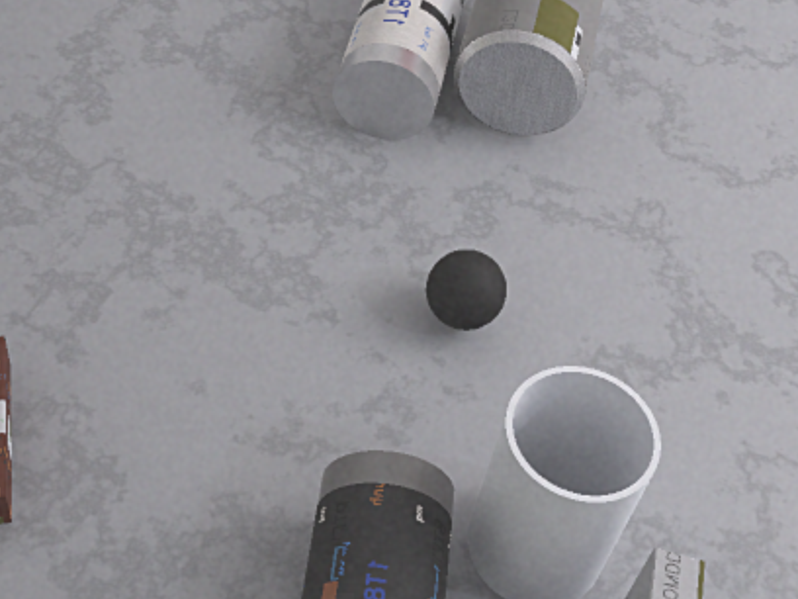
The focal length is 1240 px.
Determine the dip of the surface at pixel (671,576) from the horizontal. roughly 0°
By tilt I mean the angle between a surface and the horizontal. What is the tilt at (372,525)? roughly 11°
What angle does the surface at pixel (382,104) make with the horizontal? roughly 90°
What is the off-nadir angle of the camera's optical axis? roughly 39°
